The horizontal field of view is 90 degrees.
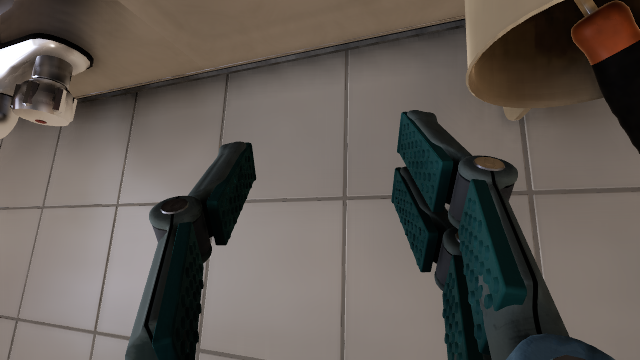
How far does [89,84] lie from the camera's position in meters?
0.448

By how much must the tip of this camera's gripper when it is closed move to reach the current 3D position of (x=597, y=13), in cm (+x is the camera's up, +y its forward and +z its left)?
(8.4, 3.3, -14.0)

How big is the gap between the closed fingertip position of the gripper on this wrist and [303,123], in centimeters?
22.8

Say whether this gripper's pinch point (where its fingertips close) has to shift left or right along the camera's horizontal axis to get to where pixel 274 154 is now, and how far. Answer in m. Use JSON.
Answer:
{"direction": "left", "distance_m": 0.052}

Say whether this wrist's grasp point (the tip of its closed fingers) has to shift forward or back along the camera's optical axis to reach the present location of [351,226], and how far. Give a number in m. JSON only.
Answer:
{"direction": "forward", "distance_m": 0.174}

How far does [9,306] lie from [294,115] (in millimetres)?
493

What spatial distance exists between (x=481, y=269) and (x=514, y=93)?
0.641 ft

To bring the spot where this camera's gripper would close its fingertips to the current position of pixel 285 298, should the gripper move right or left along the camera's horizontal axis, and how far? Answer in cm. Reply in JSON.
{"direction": "left", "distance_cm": 3.6}

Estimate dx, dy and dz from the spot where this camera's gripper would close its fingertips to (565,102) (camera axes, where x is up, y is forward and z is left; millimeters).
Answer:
(49, 78, -158)

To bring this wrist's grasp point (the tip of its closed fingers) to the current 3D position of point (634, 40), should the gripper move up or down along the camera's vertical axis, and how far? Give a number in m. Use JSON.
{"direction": "up", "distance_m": 0.068}

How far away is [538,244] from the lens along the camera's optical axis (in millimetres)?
250

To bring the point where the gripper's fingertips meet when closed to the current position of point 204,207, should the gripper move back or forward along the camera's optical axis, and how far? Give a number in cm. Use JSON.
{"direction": "back", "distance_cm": 2.5}

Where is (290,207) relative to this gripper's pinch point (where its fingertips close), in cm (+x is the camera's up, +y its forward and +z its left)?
(-3.0, 20.2, 3.3)

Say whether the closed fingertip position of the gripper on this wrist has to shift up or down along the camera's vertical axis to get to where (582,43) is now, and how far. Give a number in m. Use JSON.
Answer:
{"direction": "up", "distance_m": 0.072}

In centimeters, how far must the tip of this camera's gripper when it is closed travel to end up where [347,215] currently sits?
18.3

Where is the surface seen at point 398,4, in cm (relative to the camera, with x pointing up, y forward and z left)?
(15.7, 28.7, -7.0)

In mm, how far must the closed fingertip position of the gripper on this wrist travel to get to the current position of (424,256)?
48

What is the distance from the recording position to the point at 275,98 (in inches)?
14.57

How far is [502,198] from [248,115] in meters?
0.339

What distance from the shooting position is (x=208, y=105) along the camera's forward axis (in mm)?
405
